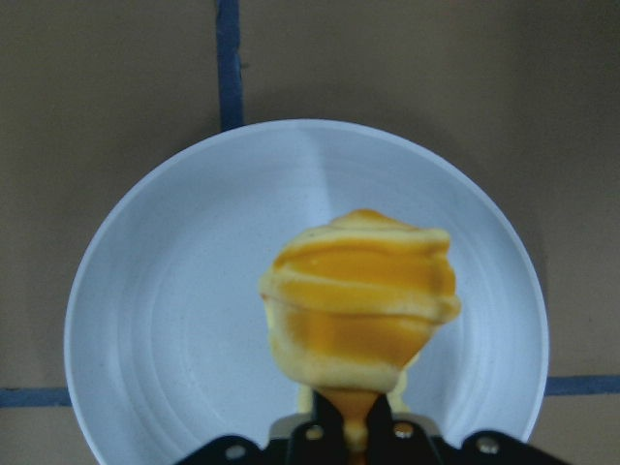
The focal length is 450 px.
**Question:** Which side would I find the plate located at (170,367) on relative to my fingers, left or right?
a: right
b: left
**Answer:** b

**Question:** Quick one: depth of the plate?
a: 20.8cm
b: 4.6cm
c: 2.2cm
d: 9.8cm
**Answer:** a

